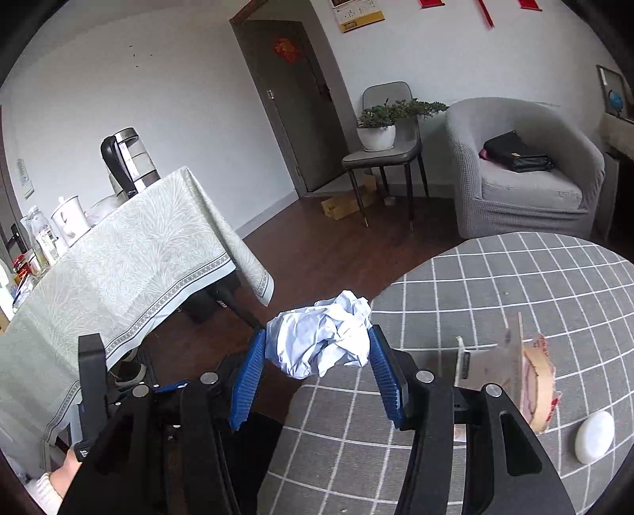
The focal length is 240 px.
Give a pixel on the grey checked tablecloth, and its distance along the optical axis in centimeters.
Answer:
(515, 285), 18.2 centimeters

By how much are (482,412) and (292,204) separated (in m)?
2.383

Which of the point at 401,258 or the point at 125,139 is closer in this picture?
the point at 125,139

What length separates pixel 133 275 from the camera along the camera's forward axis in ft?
1.413

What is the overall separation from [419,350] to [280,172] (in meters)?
2.249

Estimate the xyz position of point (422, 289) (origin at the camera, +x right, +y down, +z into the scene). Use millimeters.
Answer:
(107, 23, 227)

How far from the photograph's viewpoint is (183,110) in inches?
53.13

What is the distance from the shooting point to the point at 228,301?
721mm

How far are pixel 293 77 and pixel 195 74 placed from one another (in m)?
1.005

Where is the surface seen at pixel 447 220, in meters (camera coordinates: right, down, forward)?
(0.742, -0.261, 1.218)

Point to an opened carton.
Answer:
(532,380)

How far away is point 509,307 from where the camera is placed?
16.8 centimetres

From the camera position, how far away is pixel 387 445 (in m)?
0.125

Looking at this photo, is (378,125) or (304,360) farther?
(378,125)

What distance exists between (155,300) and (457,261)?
590mm

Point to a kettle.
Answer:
(128, 163)

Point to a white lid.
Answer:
(594, 436)

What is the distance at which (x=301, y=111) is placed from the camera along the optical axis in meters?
2.085

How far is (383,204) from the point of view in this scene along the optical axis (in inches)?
64.63

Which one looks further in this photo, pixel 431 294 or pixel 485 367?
pixel 431 294

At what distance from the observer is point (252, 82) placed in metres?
1.683
